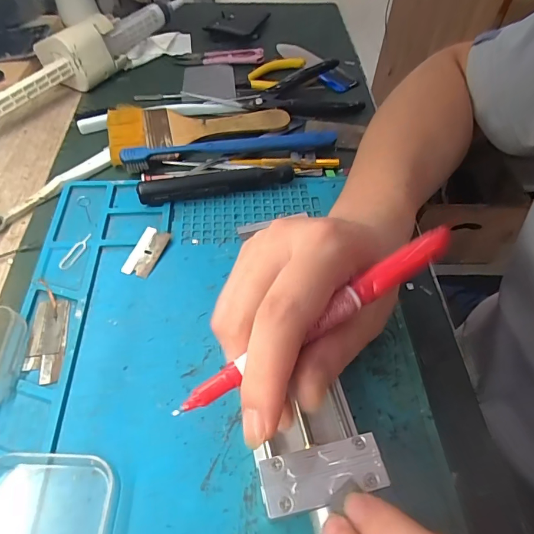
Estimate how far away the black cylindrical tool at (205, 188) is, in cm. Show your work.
Edge pixels: (137, 195), (294, 172)
Physical size across the line of sight ≈ 12.6 cm
Size in the image = √((294 − 137)² + (195 − 172)²) = 159 px
Focal length ≈ 400 px
Depth = focal length × physical size / size in the image = 400 × 12.6 / 159 = 31.7 cm
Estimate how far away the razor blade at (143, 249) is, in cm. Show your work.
Edge pixels: (155, 228), (127, 275)
Physical size across the line of sight ≈ 3.9 cm
Size in the image = √((155 − 127)² + (275 − 228)²) = 55 px
Depth = focal length × physical size / size in the image = 400 × 3.9 / 55 = 28.4 cm
